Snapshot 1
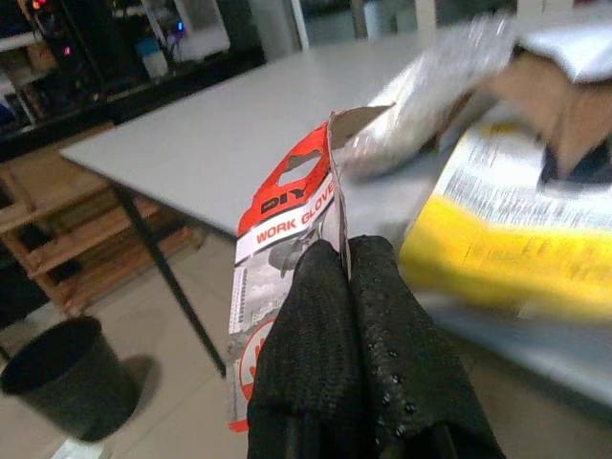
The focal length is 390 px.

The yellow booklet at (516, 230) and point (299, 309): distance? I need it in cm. 11.8 centimetres.
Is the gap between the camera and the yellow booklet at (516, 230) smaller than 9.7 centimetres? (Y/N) N.
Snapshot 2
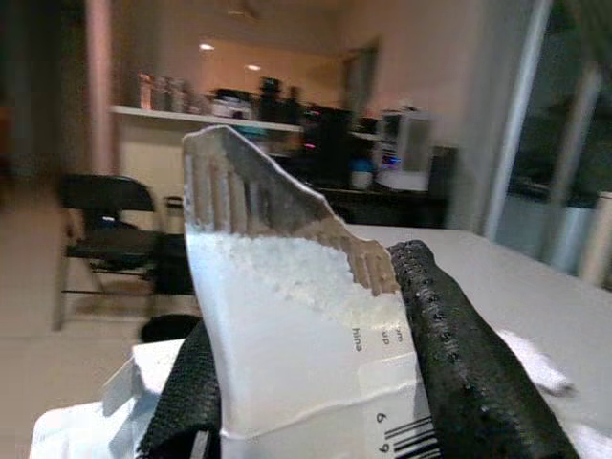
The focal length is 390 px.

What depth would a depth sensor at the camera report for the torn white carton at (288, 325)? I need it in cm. 6.3 centimetres.
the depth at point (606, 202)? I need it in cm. 110.9 centimetres.
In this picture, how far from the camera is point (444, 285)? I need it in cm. 7.4 centimetres.
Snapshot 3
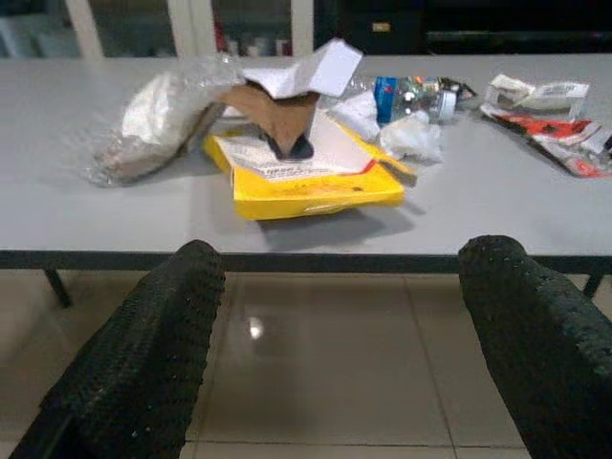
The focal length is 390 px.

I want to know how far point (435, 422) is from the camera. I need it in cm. 86.8 centimetres.
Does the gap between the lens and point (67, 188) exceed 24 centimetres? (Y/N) Y.
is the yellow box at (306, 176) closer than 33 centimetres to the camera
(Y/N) Y.
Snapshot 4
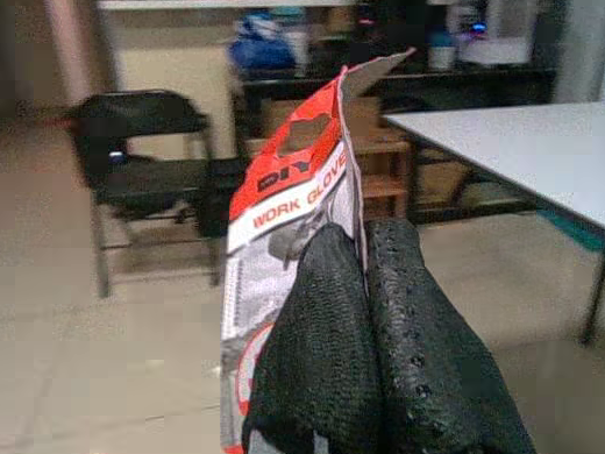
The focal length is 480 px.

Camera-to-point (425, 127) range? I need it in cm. 86.6 centimetres.
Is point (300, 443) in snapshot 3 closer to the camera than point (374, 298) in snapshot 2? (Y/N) N.
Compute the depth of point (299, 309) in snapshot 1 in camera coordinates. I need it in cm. 6.8 centimetres.
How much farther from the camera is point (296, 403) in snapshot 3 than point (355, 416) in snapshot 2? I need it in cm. 84.0 centimetres.
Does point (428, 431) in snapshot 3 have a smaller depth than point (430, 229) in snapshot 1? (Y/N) N.
